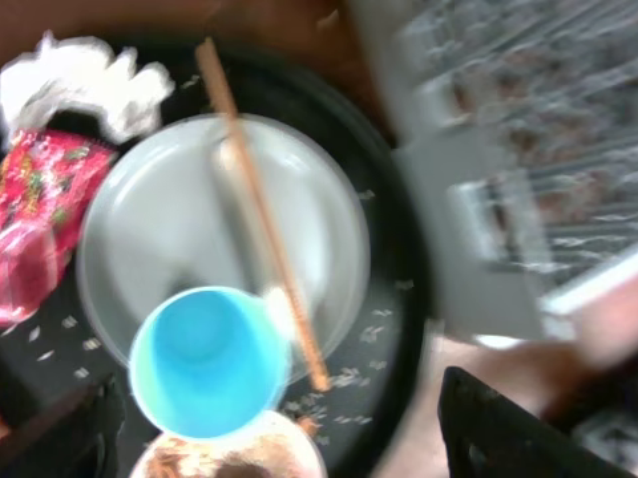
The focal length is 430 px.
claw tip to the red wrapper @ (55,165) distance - 0.222 m
